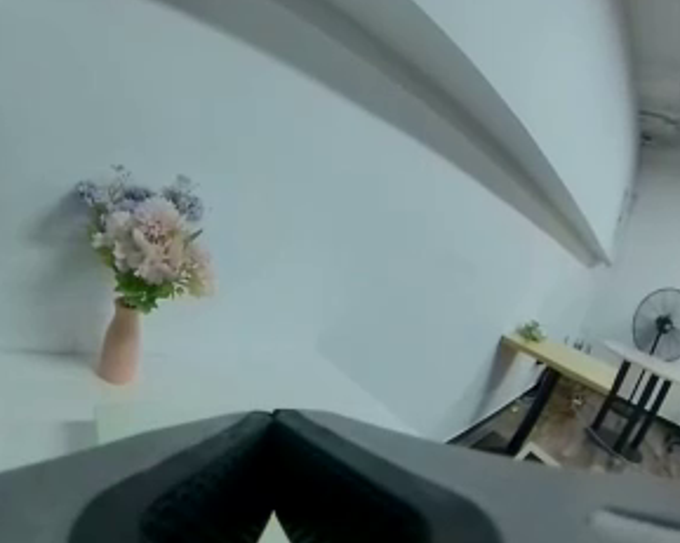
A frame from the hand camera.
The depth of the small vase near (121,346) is 0.463m.
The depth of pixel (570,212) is 1.910m.
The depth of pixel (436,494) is 0.069m.
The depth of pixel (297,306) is 0.788m.
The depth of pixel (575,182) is 1.526m.
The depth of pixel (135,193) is 0.429m.
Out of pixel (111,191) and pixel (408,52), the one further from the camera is pixel (408,52).
